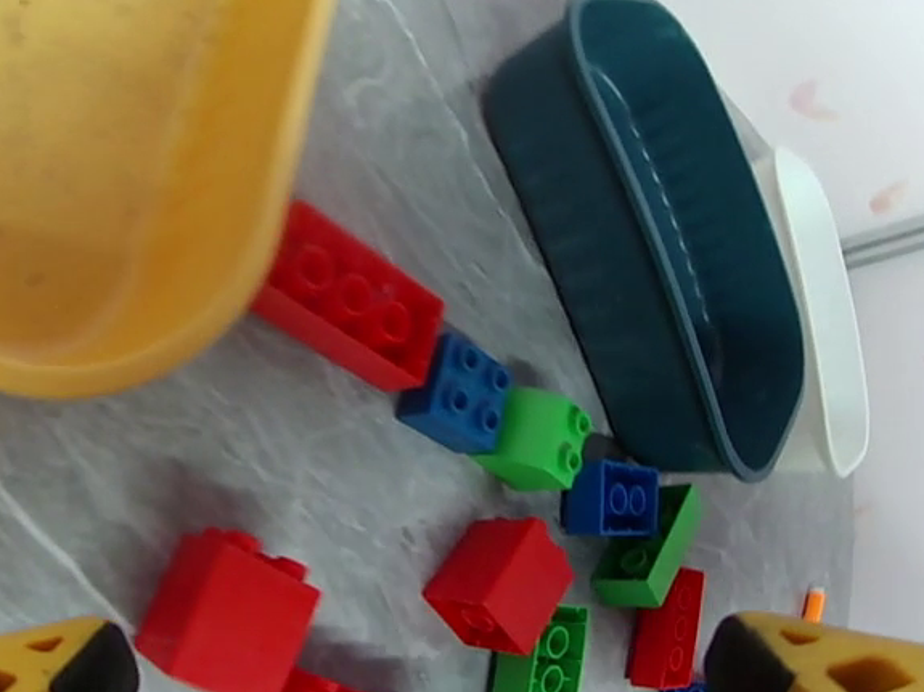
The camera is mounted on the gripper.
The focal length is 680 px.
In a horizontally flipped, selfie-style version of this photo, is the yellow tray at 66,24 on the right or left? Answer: Right
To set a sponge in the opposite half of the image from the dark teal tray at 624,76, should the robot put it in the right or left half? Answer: Left
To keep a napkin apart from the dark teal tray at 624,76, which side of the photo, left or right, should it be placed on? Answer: Left
